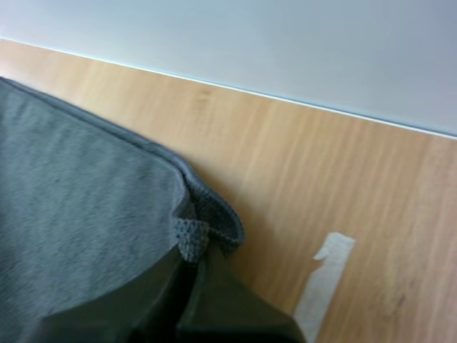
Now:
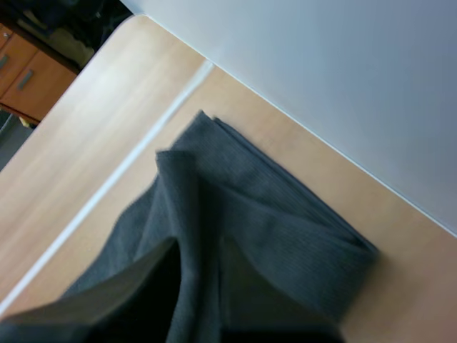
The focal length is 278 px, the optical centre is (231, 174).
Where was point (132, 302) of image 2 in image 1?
on the gripper
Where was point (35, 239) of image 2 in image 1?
out of view
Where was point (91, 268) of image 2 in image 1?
out of view
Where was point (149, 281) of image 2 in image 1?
on the gripper
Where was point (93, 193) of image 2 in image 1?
out of view
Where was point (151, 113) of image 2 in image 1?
out of view
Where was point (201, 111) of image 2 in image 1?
out of view
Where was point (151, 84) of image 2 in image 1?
out of view
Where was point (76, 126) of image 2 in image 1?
out of view
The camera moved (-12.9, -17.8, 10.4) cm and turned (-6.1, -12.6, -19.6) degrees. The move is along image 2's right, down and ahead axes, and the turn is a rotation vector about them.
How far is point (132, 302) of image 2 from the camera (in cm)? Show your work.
In image 1: it moves with the camera, so can't triangulate
Depth by eye: about 6.3 cm
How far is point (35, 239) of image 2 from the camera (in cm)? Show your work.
In image 1: out of view, so can't triangulate
Depth by eye: about 32.7 cm
